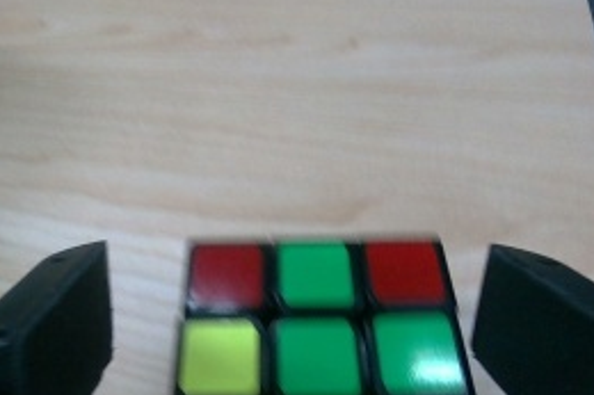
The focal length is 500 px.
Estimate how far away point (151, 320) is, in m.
0.165
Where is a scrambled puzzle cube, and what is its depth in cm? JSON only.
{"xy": [325, 382], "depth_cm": 9.1}
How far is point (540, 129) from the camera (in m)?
0.197
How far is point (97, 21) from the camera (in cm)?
26.6
